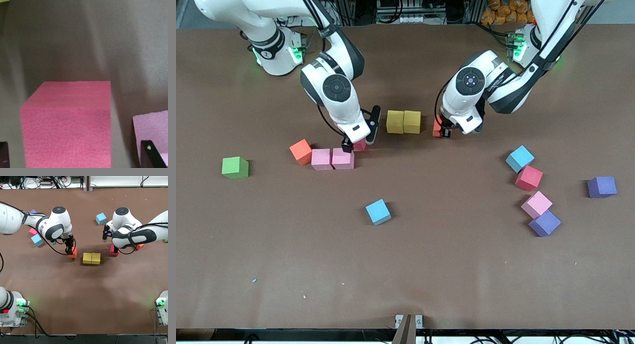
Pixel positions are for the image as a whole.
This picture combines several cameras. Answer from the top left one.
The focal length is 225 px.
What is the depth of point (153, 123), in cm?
18.2
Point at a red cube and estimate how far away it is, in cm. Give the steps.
Location: (66, 133)
Endpoints: (23, 135), (111, 134)
Apparent size = √((111 − 23)² + (135 − 134)²) = 88 px
Real size ≈ 5.5 cm
Depth = focal length × real size / apparent size = 225 × 5.5 / 88 = 14.1 cm
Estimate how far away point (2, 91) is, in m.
0.207
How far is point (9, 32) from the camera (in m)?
0.195
